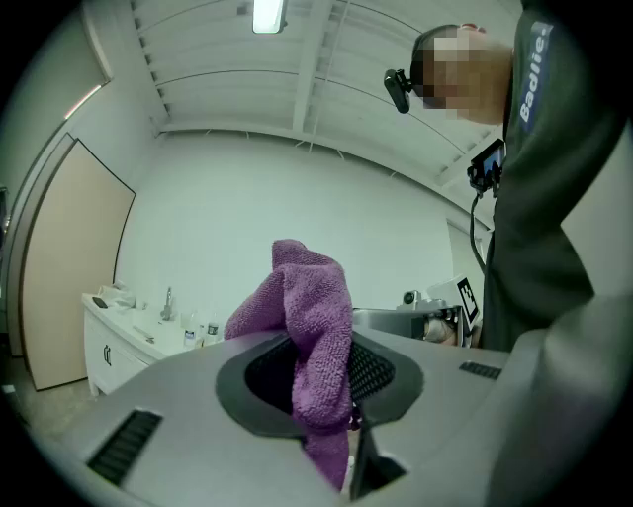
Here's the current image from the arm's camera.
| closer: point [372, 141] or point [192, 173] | point [192, 173] |
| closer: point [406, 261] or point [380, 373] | point [380, 373] |
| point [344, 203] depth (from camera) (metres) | 1.41 |
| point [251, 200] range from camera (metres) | 1.23 |
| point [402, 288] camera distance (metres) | 1.31 |
